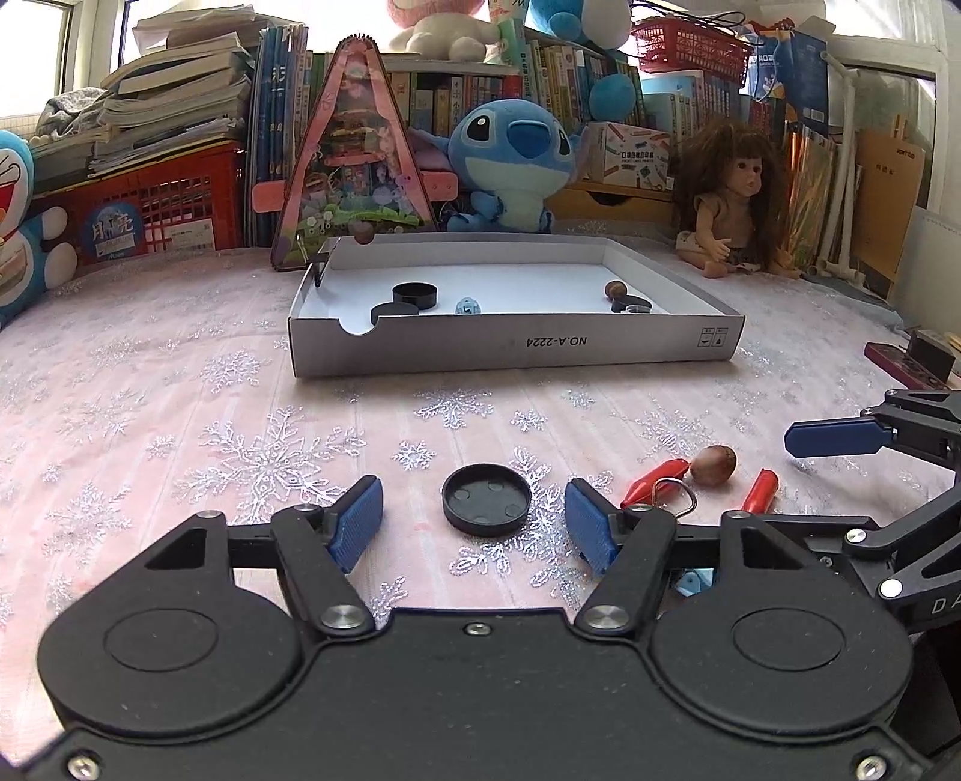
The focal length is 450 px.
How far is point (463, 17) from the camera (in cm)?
50.1
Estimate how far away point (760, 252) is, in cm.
55.4
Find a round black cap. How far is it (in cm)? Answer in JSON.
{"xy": [485, 497], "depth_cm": 16.5}
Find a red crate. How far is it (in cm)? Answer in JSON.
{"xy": [668, 41], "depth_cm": 53.5}
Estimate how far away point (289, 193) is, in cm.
39.6
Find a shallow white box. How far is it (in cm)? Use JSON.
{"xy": [539, 288], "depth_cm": 38.8}
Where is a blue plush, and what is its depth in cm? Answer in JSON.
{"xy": [602, 23], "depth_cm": 51.3}
